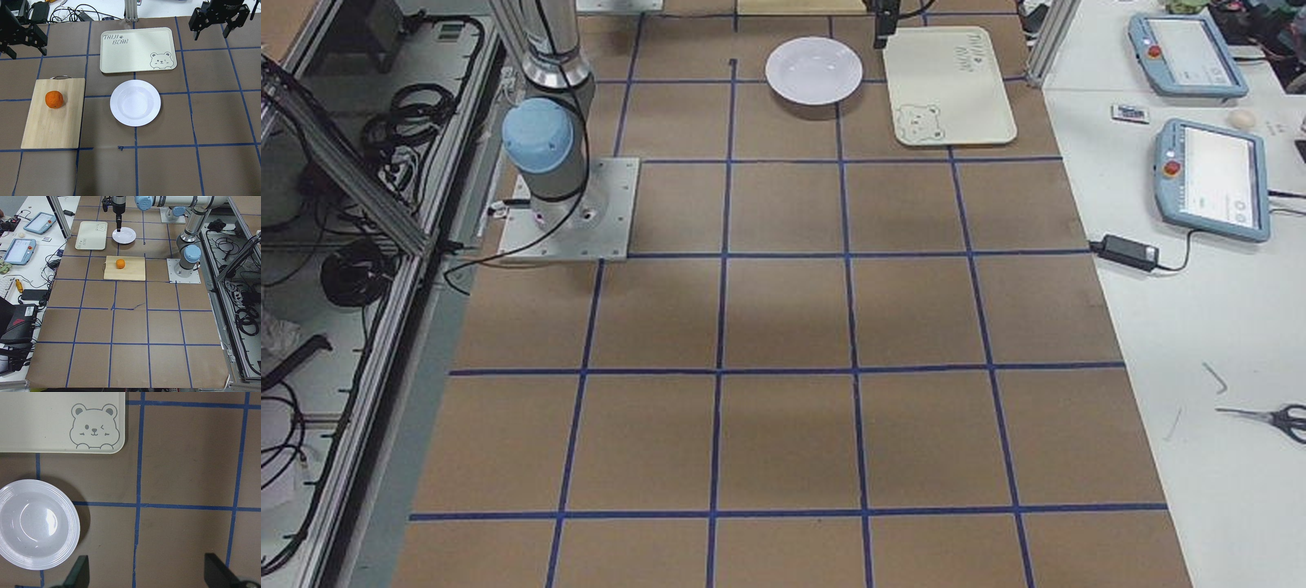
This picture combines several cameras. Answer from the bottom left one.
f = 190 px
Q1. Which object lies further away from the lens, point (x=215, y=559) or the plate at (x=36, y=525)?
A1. plate at (x=36, y=525)

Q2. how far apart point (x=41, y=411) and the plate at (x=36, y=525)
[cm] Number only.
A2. 27.4

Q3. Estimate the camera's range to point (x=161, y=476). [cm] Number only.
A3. 45.6

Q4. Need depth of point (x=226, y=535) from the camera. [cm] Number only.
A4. 47.9

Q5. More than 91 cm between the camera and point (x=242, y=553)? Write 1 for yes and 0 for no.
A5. 0

